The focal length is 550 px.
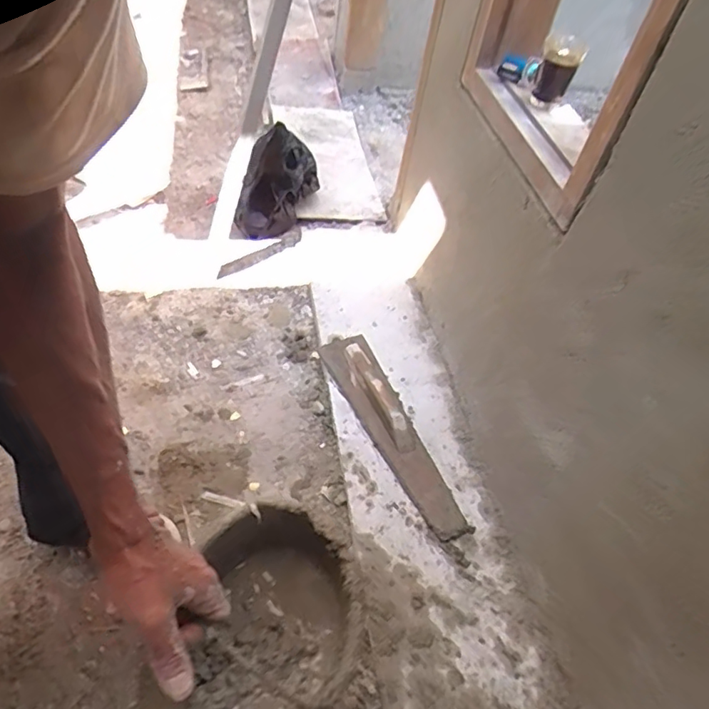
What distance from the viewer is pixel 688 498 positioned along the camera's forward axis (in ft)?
2.24

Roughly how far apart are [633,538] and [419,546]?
1.381 feet

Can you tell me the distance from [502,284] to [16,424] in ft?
2.81

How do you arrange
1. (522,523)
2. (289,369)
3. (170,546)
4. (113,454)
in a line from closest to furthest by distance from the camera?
(113,454) → (170,546) → (522,523) → (289,369)

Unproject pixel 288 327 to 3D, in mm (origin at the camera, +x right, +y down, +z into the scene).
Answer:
(-169, -70, 1421)

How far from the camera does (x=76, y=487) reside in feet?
1.42

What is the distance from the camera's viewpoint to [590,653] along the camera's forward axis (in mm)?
884

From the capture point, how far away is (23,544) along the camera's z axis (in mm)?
1001

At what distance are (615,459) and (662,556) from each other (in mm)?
136

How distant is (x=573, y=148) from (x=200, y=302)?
0.95 meters

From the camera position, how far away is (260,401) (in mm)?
1273

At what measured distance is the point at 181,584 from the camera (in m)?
0.44

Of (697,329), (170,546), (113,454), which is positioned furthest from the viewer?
(697,329)

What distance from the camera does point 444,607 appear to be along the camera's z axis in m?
1.02

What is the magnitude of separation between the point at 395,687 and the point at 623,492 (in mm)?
498

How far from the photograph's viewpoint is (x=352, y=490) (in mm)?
1133

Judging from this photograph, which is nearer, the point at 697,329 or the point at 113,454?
the point at 113,454

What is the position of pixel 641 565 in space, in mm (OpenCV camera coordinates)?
(393, 288, 758)

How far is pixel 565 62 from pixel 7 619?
4.294ft

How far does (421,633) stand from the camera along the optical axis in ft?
3.23

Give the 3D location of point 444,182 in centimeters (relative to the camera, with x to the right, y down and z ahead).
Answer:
(21.6, -41.2, 132.5)

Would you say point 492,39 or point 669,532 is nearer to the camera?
point 669,532

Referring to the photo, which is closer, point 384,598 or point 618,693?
point 618,693
